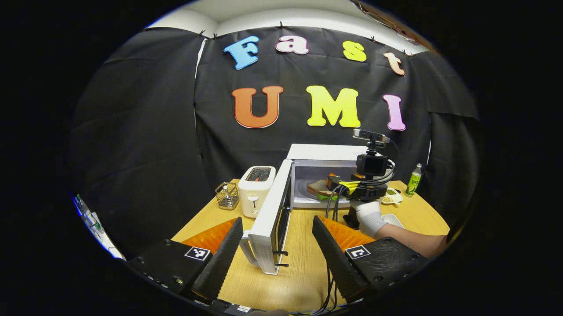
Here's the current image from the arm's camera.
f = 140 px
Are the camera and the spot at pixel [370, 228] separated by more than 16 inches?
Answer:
no
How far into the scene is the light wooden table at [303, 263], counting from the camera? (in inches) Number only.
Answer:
11.1
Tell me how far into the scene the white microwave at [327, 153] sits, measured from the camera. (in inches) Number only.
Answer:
20.0
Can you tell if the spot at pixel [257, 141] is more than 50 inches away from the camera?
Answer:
no
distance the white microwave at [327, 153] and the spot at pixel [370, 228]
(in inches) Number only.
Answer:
13.5
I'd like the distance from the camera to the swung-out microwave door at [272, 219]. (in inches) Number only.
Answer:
7.2
